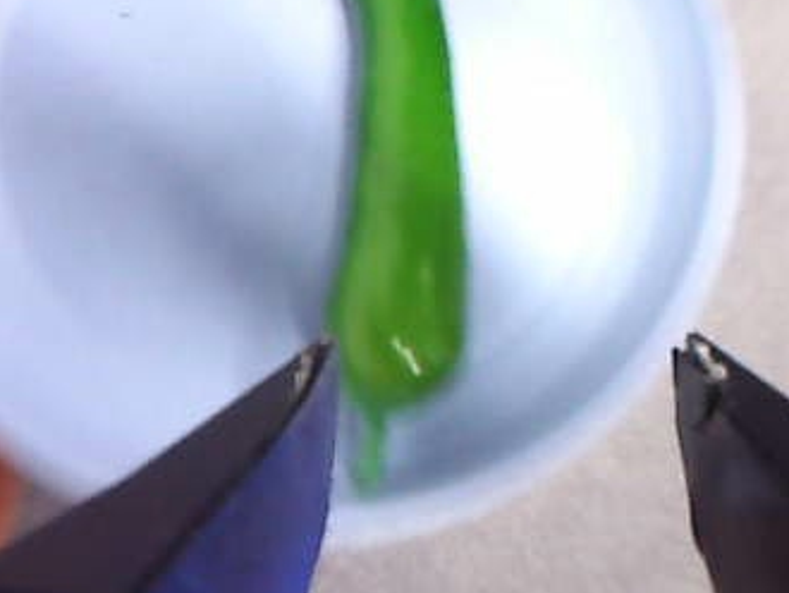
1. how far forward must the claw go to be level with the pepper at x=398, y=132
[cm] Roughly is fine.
14 cm from the fingertips.
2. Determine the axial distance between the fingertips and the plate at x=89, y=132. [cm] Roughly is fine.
Roughly 15 cm.
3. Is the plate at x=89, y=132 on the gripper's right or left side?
Going by the photo, left.
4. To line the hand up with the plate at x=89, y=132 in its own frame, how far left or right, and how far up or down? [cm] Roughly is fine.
Move 11 cm left and 2 cm down.
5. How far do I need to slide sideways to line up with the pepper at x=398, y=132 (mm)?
Approximately 27 mm left.
